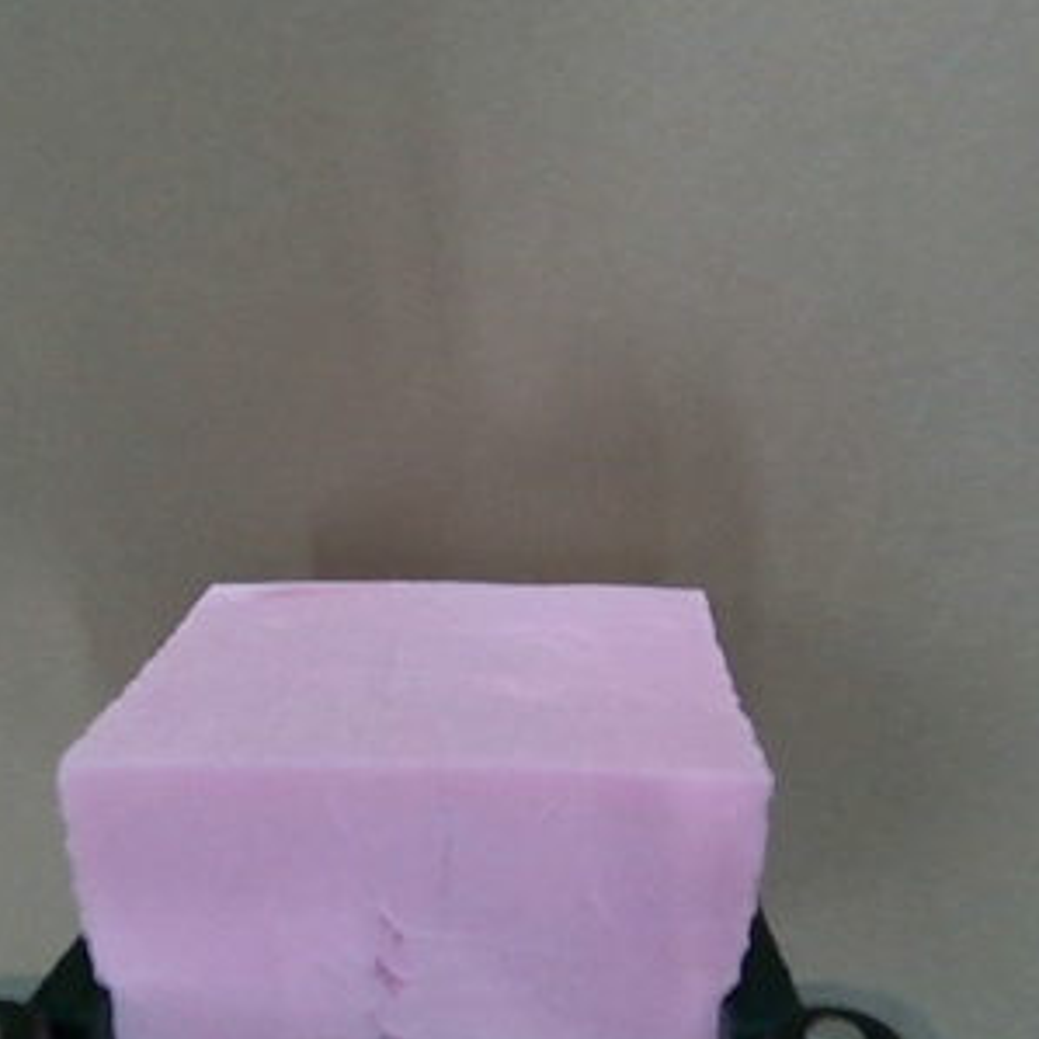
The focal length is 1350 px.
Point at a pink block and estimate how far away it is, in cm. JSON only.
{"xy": [418, 842], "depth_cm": 12.4}
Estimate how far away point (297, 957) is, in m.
0.127
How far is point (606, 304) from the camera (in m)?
0.175
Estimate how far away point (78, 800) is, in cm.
12.2
